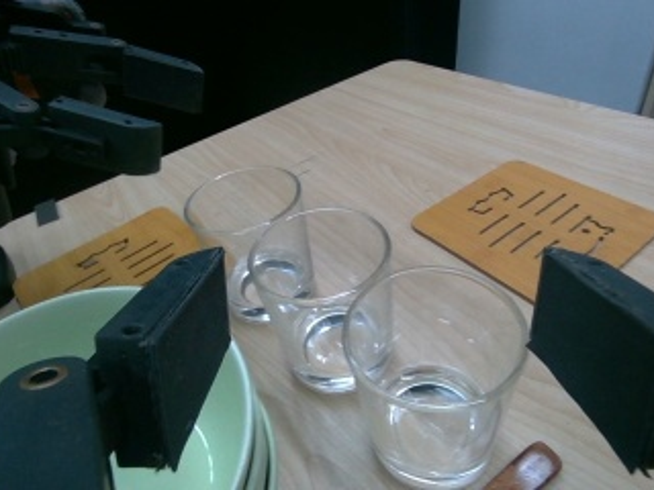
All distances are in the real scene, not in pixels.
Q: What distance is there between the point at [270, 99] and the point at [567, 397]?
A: Measured point to point, the point at [270, 99] and the point at [567, 397] are 1559 millimeters apart.
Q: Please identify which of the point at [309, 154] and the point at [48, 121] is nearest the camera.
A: Weighing the point at [309, 154] against the point at [48, 121] for camera distance, the nearer is the point at [48, 121].
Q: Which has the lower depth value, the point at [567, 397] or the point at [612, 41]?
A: Depth-wise, of the point at [567, 397] and the point at [612, 41], the nearer is the point at [567, 397].
